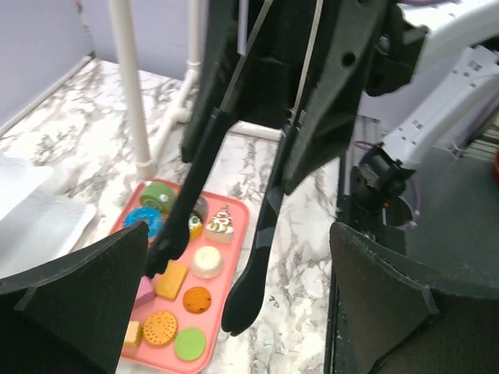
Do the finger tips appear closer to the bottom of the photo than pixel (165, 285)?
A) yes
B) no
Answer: B) no
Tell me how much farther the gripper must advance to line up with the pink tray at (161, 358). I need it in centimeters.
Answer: 0.9 centimetres
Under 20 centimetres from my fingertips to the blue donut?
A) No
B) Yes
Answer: A) No
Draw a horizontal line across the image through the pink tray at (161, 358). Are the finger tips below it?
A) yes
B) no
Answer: B) no
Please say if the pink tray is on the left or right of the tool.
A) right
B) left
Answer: B) left
